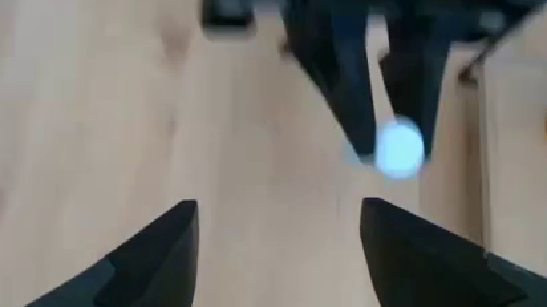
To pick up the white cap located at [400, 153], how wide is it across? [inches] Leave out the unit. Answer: 0.9
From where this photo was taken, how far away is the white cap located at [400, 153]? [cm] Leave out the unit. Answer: 21.0
